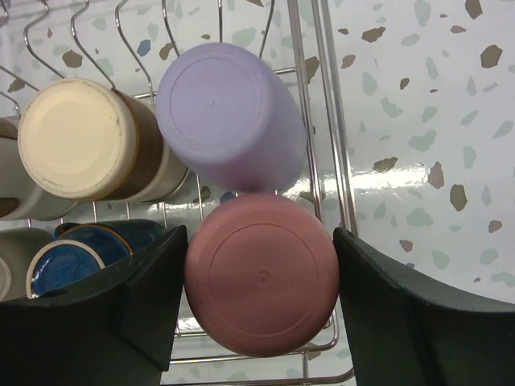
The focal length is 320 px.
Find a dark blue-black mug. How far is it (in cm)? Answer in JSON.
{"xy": [81, 249], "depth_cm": 16.9}
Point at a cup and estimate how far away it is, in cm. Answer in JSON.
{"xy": [229, 118], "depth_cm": 13.0}
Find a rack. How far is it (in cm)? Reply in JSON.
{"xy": [188, 329], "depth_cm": 26.9}
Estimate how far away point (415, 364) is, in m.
0.068
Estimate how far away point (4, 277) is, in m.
0.207
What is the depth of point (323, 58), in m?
0.261
